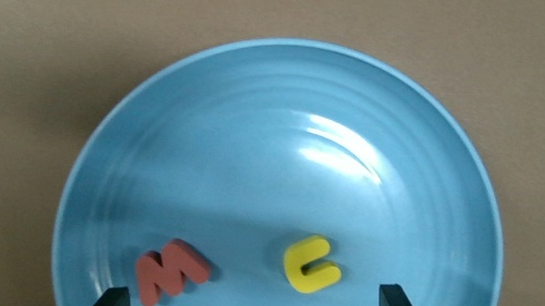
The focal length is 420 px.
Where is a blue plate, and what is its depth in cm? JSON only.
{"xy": [292, 148], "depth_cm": 20.1}
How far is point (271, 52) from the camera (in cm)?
17.9
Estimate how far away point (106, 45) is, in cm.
19.8
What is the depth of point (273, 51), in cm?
17.8
